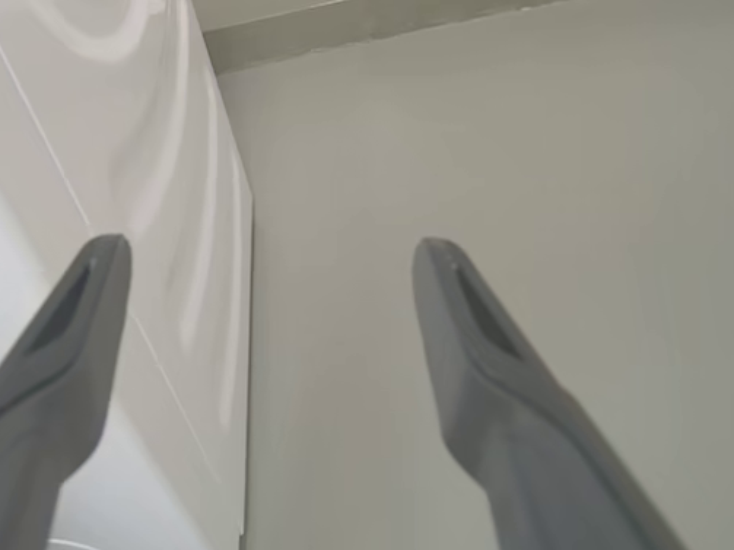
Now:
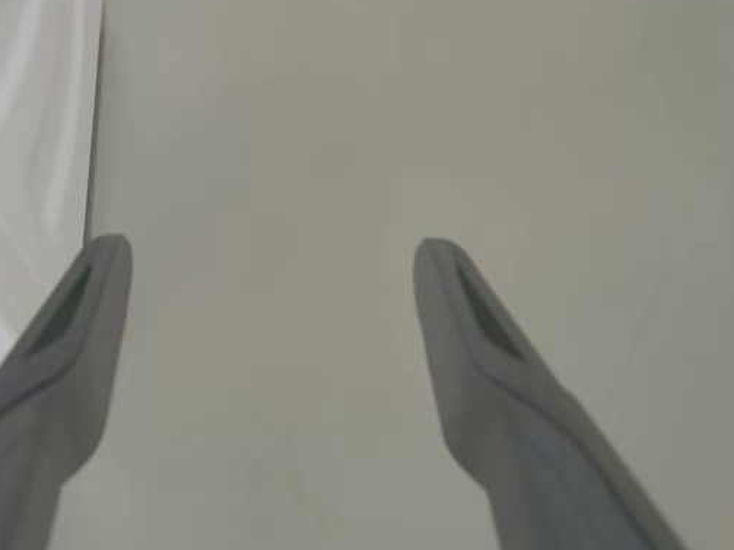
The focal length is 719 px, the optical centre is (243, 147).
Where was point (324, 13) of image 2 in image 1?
[461, 206]
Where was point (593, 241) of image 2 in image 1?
out of view
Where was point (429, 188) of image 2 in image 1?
[583, 388]
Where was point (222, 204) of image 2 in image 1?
[376, 400]
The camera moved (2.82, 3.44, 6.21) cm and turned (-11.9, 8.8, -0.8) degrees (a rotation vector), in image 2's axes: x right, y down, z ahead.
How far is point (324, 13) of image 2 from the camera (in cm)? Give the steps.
Match in image 1: (461, 206)
Lens distortion: small
Corrected for the turn = (461, 206) rotated by (11.9, -8.8, 0.8) degrees = (345, 59)
Disparity in y = 59 - 13 = 46 px
Pixels from centre = 59 - 147 = -88 px
Depth = (focal length · move down - pixels from centre · move ahead) / disparity = (719 · 3.44 - (-88) · 6.21) / 46 = (2473.36 - (-546.48)) / 46 = 3019.84 / 46 = 65.6 cm
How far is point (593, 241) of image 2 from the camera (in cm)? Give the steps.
Match in image 1: out of view, so can't triangulate
Depth ≈ 46.7 cm
